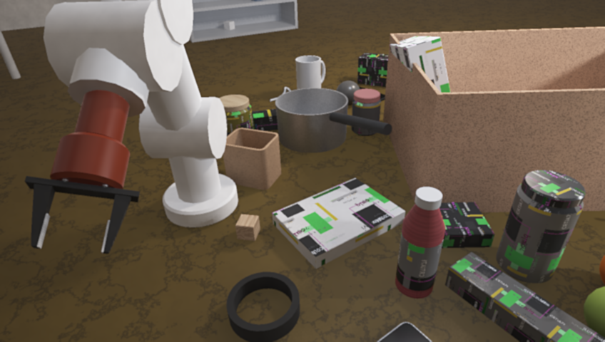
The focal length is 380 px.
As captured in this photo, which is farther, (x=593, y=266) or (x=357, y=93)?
(x=357, y=93)

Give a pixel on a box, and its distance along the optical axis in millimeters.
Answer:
(465, 226), 596 millimeters

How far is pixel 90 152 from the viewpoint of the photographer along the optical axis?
36.1 centimetres

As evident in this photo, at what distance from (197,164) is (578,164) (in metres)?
0.62

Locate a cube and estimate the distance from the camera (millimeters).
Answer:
(247, 227), 612 millimeters

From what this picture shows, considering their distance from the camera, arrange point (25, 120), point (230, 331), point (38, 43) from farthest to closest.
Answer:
1. point (38, 43)
2. point (25, 120)
3. point (230, 331)

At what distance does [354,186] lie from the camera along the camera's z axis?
2.314 feet

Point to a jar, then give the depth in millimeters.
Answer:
(539,225), 478 millimeters

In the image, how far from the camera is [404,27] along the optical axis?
6.465 ft

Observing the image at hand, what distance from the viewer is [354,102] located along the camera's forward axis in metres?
0.91

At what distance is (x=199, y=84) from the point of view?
4.308 feet

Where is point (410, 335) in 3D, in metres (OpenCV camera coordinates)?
(0.131, 0.199, 0.461)

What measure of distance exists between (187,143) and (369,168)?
0.39 metres

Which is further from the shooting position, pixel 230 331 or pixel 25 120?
pixel 25 120

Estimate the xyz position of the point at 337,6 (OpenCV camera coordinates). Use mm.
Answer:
(244, -1141, 2631)

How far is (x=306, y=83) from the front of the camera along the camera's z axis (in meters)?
1.13

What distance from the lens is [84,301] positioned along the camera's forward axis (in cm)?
53.3

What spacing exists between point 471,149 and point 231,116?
1.638ft

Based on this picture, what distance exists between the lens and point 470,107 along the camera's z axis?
56.6cm

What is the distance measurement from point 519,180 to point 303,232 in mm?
368
